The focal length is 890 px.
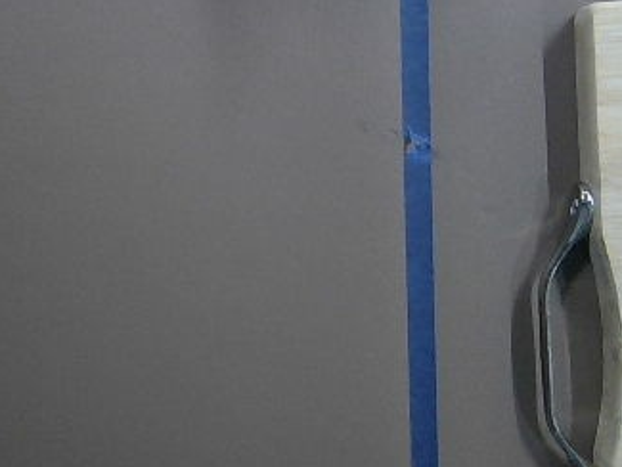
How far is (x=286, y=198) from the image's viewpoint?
0.320 m

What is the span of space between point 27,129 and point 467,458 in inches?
7.83

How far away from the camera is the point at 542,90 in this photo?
32.0 centimetres

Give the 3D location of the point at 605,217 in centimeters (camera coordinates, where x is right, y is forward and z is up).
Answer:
(10.1, 31.0, 0.6)

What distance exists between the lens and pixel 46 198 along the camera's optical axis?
318mm

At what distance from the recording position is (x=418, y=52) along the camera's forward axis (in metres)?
0.317

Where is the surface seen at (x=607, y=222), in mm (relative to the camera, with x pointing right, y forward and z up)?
(101, 310, 4)

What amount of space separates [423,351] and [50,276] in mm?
138

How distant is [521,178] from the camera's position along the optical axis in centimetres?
32.2

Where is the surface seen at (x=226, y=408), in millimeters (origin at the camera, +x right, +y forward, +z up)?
(-31, 326, -64)

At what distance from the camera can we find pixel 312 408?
32.7 centimetres

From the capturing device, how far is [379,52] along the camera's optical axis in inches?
12.49

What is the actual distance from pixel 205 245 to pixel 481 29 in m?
0.125

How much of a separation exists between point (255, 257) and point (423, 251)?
0.199 feet

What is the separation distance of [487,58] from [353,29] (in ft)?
0.160

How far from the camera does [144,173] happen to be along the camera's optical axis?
31.9 centimetres

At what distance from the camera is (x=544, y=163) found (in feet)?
1.055

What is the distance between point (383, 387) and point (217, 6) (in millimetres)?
150
